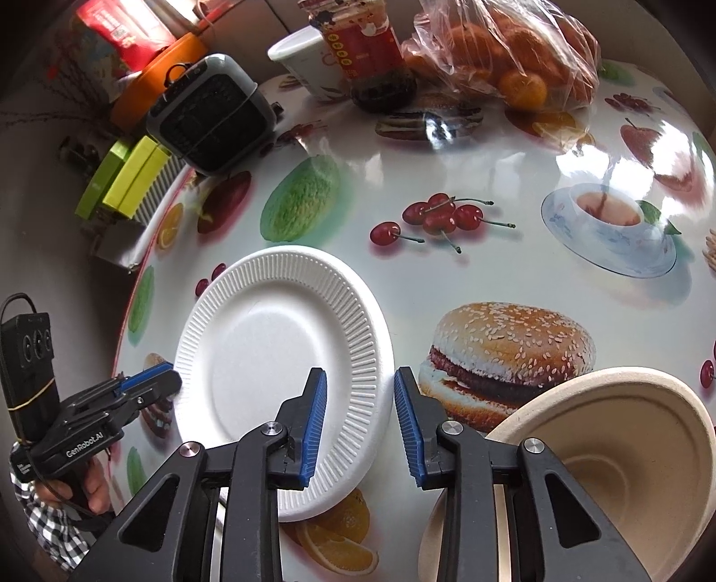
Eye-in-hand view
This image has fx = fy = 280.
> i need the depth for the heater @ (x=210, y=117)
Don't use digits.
Twenty centimetres.
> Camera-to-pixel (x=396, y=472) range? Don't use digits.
Twelve centimetres.
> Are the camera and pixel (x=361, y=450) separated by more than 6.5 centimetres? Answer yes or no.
Yes.
